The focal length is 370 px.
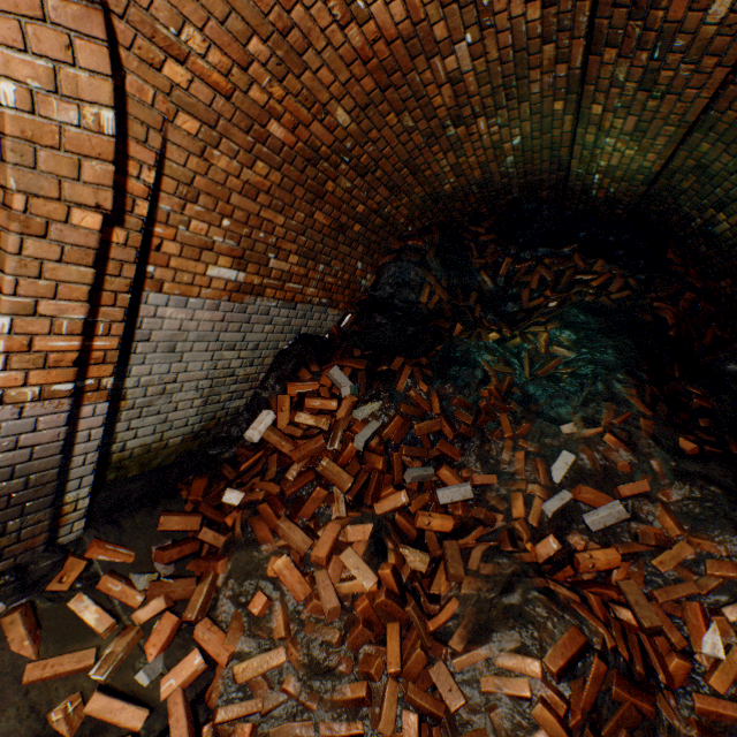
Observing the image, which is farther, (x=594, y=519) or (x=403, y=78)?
(x=594, y=519)

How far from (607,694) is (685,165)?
169 inches

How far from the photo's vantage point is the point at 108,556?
8.77 feet

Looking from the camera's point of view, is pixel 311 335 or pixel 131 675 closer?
pixel 131 675

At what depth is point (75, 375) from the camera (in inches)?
81.0

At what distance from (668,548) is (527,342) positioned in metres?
2.45

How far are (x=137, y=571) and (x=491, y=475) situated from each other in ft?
10.1

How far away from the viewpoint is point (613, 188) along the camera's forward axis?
418cm

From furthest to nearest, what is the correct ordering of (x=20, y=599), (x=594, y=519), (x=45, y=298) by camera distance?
(x=594, y=519) > (x=20, y=599) > (x=45, y=298)

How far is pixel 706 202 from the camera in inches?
144

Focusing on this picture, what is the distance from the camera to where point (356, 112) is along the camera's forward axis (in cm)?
283

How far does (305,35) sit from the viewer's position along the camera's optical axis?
2143mm

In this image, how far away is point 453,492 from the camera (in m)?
3.41

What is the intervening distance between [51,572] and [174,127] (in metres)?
2.83

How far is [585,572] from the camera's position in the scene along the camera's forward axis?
2.98 metres

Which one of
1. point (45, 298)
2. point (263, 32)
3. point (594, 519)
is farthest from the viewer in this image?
point (594, 519)

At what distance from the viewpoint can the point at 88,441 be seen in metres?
2.39

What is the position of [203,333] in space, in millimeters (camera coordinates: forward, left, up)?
(3059, 1372, 292)

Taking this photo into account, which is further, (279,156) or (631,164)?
(631,164)

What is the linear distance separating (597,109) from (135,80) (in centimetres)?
329

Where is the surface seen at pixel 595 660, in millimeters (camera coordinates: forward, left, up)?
(2234, -1379, -1770)

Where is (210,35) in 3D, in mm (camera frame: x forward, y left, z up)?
(1896, 814, 1715)

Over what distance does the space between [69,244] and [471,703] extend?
3.46 m
